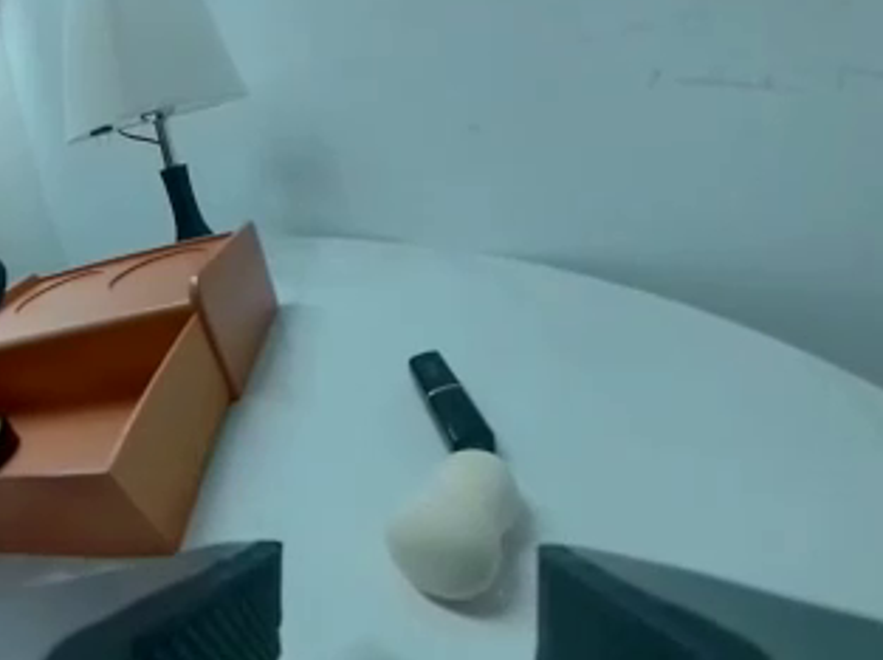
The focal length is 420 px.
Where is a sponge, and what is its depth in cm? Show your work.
Position in the image: (447, 534)
Edges: (421, 491), (500, 560)
Size in the image = sqrt((500 - 421)**2 + (560 - 491)**2) = 105 px
Actual size ~ 3.4 cm
Depth = focal length * actual size / size in the image = 420 * 3.4 / 105 = 13.6 cm
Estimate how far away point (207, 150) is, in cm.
68.4
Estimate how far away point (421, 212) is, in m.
0.458
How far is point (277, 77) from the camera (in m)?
0.502
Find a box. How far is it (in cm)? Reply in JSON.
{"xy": [114, 370], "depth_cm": 25.0}
